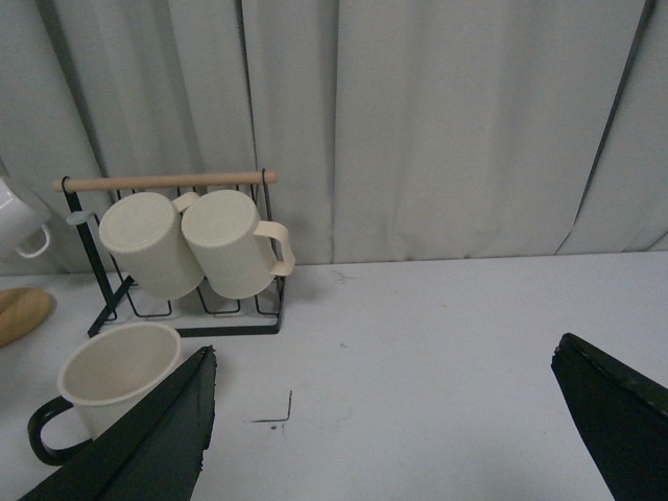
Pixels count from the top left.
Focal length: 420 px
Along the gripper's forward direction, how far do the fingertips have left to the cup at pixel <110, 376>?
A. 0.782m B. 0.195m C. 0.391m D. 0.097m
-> B
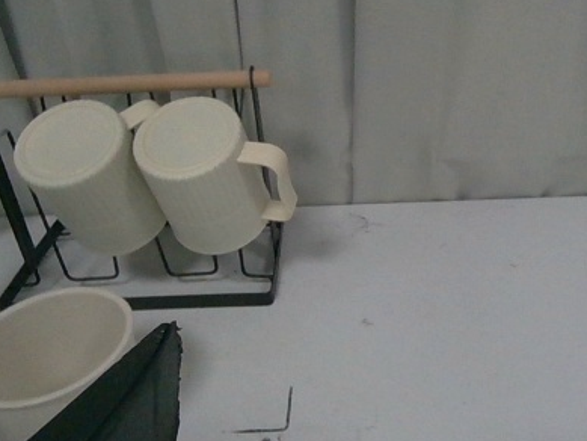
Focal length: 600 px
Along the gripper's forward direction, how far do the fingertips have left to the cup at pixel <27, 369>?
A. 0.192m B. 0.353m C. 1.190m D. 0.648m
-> A
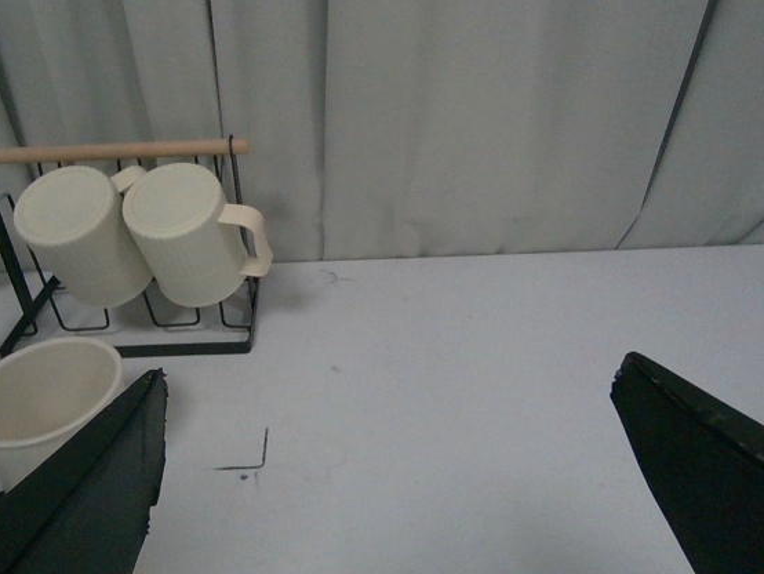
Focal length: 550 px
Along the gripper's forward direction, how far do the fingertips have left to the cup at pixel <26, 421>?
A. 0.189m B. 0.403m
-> A
